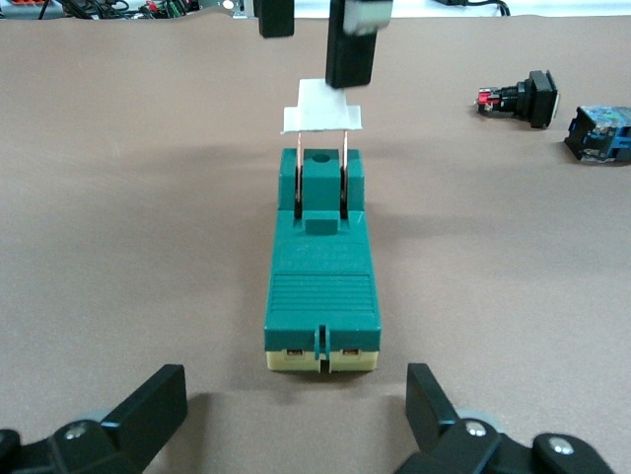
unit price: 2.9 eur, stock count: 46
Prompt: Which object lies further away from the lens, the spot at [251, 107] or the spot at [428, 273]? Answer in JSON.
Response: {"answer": "spot at [251, 107]"}

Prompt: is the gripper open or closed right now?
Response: it's open

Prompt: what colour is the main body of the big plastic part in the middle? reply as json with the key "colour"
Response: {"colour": "green"}

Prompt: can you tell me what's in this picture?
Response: a green plastic part with a cream base and two metal prongs sits on a plain brownish-grey surface between black gripper fingers, with a couple of small components off to the right.

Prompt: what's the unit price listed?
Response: the unit price is 2.9 eur.

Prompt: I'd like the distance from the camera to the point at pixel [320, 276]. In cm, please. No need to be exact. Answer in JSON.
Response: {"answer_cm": 16}

